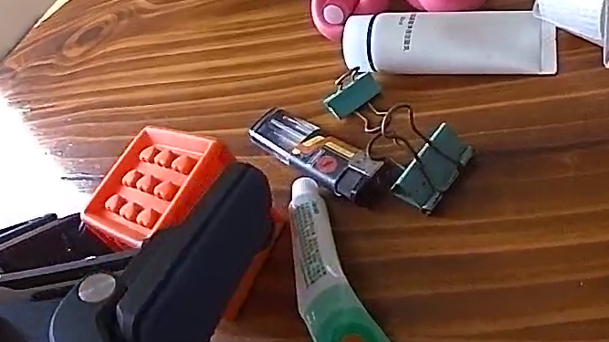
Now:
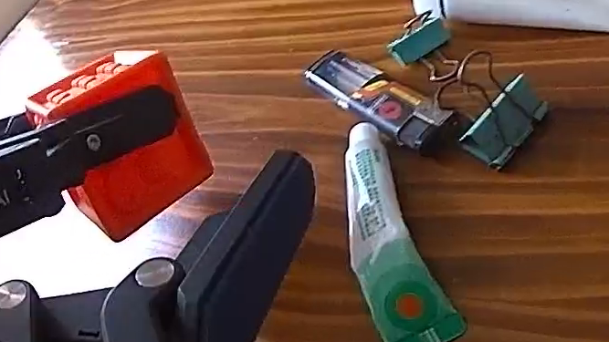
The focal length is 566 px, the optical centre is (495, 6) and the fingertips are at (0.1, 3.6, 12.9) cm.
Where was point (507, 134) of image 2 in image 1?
[434, 180]
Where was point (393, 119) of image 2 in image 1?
[329, 172]
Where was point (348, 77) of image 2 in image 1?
[287, 133]
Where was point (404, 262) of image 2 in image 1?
[345, 305]
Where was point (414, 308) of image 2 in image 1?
out of view
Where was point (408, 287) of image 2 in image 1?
[351, 328]
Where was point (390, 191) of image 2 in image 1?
[329, 240]
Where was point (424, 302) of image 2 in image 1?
[366, 341]
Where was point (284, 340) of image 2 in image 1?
out of view
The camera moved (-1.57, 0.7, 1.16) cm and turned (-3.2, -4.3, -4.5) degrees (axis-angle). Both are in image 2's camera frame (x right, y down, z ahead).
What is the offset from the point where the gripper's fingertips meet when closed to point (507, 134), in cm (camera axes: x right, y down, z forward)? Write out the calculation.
Same point in image 1: (434, 180)
Lens distortion: small
Corrected for the turn = (434, 180) rotated by (3.2, 4.3, 4.5) degrees = (465, 142)
Parallax in x = 465 - 507 = -42 px
Pixels from centre = 465 - 495 = -30 px
Depth = (focal length * move right - pixels from centre * move ahead) / parallax = (566 * (-1.57) - (-30) * 1.16) / (-42) = (-888.62 - (-34.8)) / (-42) = -853.82 / (-42) = 20.3 cm
Right of the camera = (x - centre x) * depth / focal length = (507 - 495) * 20.3 / 566 = 0.4 cm
Down from the camera = (y - centre y) * depth / focal length = (134 - 6) * 20.3 / 566 = 4.6 cm
From the fingertips = (right, down, depth) - fingertips = (0.4, 4.6, 20.3) - (0.1, 3.6, 12.9) = (0.3, 1.0, 7.4) cm
Between the fingers? no
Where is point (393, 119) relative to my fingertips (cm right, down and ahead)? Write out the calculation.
Same point in image 1: (329, 172)
Lens distortion: too large to triangulate
Depth ~ 21.0 cm
Right of the camera ~ -3.9 cm
Down from the camera ~ 4.3 cm
From the fingertips = (right, down, depth) - fingertips = (-3.9, 4.3, 21.0) - (0.1, 3.6, 12.9) = (-4.0, 0.7, 8.1) cm
Between the fingers? no
